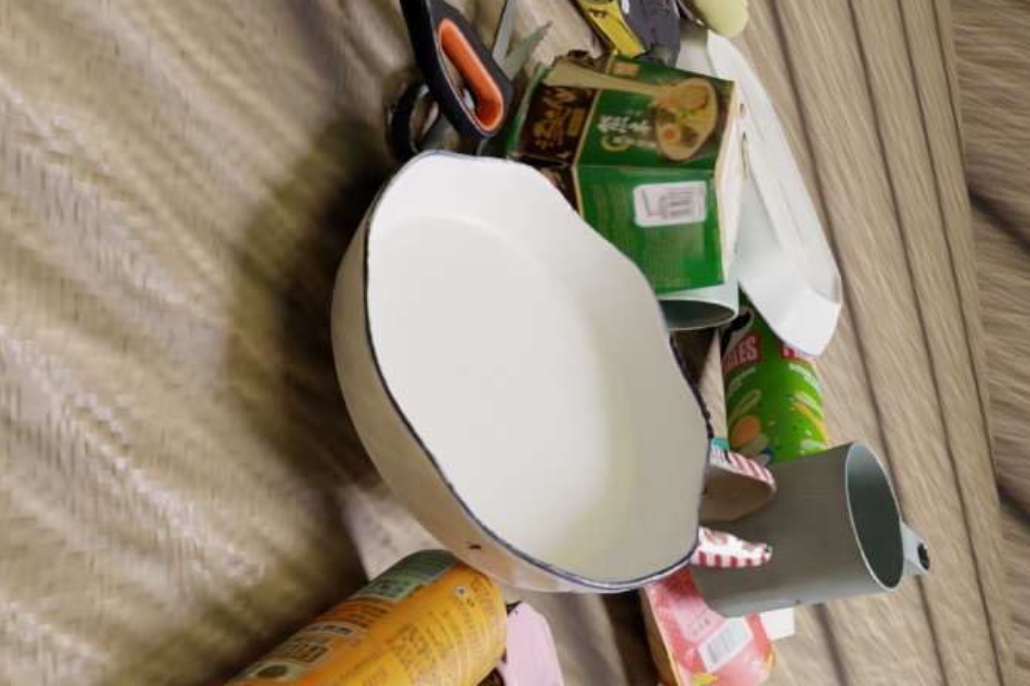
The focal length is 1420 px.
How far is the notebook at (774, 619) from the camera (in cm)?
106.4
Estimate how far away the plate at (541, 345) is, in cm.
60.5
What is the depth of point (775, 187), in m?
0.978
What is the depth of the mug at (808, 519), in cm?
82.0
